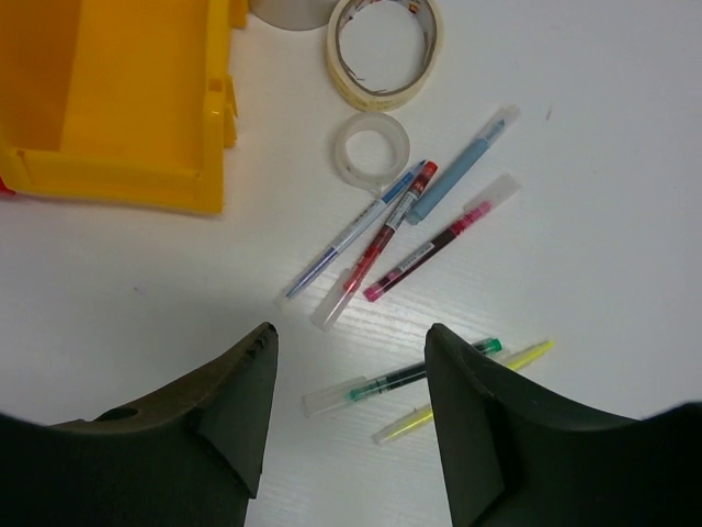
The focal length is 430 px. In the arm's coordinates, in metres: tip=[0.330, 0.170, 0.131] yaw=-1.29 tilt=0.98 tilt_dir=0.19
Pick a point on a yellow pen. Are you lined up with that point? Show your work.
Yellow pen: at (415, 419)
Where the gripper would land if lowered vertically: (325, 329)
Offset right in the image ≈ 0.059 m
Offset up in the image ≈ -0.061 m
Image right, in the arm's axes = (cos(yaw), sin(yaw)) = (cos(-1.29), sin(-1.29)) = (0.277, -0.961)
Image up, in the arm's axes = (-sin(yaw), cos(yaw)) = (0.961, 0.277)
Move = offset right * image right + offset up * image up = 0.059 * (0.277, -0.961) + (-0.061) * (0.961, 0.277) = (-0.042, -0.074) m
Goal = tip + move = (0.330, 0.170) + (-0.042, -0.074) = (0.288, 0.096) m
Distance to move = sqrt((-0.042)^2 + (-0.074)^2) = 0.085 m
Lined up (within 0.02 m)? 0.085 >= 0.02, so no
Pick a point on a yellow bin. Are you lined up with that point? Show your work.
Yellow bin: at (117, 107)
Where the gripper would land if lowered vertically: (325, 329)
Offset right in the image ≈ -0.137 m
Offset up in the image ≈ 0.146 m
Image right, in the arm's axes = (cos(yaw), sin(yaw)) = (cos(-1.29), sin(-1.29)) = (0.277, -0.961)
Image up, in the arm's axes = (-sin(yaw), cos(yaw)) = (0.961, 0.277)
Move = offset right * image right + offset up * image up = -0.137 * (0.277, -0.961) + 0.146 * (0.961, 0.277) = (0.102, 0.172) m
Goal = tip + move = (0.330, 0.170) + (0.102, 0.172) = (0.432, 0.342) m
Distance to move = sqrt(0.102^2 + 0.172^2) = 0.200 m
Lined up (within 0.02 m)? 0.200 >= 0.02, so no
